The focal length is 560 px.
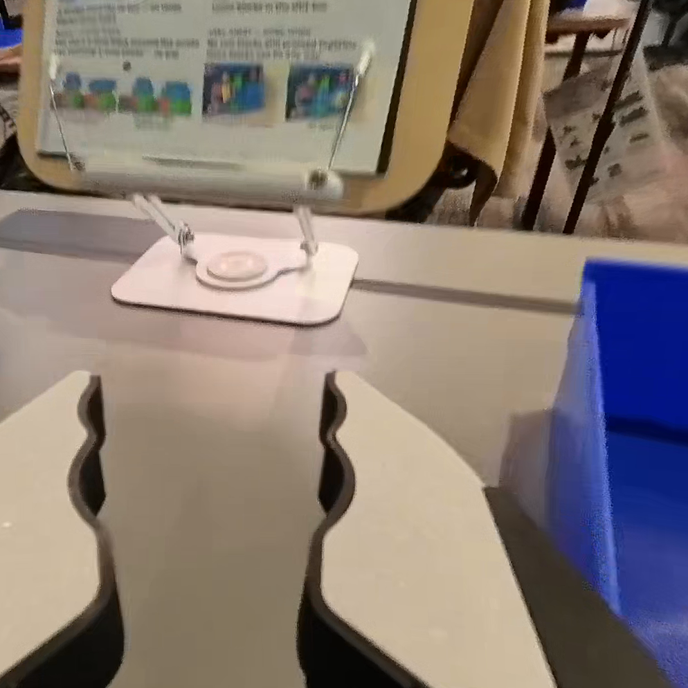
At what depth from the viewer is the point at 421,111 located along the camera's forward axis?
0.421 m

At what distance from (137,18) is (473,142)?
119.3 cm

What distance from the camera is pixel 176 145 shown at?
1.420ft

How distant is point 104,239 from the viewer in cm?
64.1

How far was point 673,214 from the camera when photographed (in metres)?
2.897

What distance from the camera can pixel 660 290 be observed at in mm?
380

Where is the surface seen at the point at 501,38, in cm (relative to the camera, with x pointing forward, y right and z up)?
(148.4, 31.7, 67.4)

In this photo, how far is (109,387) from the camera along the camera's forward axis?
40.4 cm

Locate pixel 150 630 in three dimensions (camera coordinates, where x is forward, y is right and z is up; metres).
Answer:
(0.243, -0.095, -0.140)

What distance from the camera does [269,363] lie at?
44.8 centimetres

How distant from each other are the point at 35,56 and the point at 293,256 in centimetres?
29.1

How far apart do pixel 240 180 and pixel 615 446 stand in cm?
30.5

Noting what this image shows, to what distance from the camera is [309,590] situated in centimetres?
7.1

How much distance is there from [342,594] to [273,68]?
42.5cm

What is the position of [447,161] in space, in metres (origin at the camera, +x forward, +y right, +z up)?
(1.780, 0.254, 0.500)

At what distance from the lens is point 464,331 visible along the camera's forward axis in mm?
510
